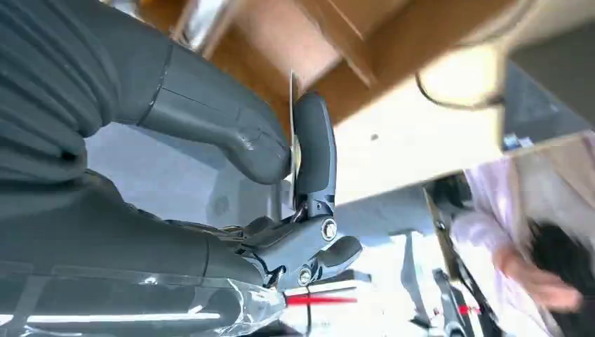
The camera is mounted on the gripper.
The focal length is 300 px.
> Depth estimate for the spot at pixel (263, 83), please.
Roughly 12.8 in from the viewpoint.
